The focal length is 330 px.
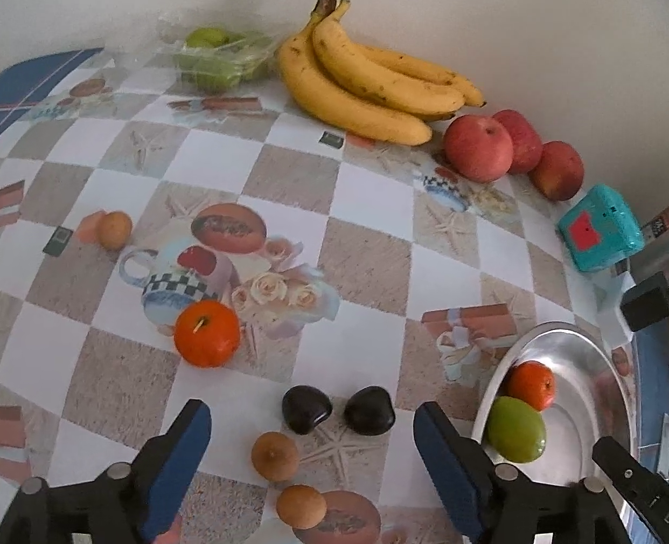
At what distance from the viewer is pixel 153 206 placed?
216 mm

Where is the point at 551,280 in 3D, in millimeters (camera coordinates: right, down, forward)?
(226, 1, 291)

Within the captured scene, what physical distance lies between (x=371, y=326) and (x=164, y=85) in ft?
1.102

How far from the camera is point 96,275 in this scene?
181mm

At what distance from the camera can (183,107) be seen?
274mm

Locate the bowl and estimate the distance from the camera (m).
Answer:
(567, 344), 0.229 m

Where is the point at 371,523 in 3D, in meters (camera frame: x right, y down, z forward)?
(0.025, 0.147, 0.154)

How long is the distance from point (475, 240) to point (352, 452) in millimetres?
207

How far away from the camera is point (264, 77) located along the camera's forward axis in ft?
1.070

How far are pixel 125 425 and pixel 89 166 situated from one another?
215 mm

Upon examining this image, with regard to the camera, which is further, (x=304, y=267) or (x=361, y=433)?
(x=304, y=267)

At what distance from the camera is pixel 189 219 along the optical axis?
21.8 centimetres

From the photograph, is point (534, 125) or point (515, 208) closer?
point (515, 208)

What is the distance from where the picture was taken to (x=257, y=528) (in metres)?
0.138

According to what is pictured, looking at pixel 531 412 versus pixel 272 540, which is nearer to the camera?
pixel 272 540

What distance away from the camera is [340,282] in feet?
0.732

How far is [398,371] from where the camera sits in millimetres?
205

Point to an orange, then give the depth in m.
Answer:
(207,333), 0.158 m

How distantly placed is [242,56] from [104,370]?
284 mm
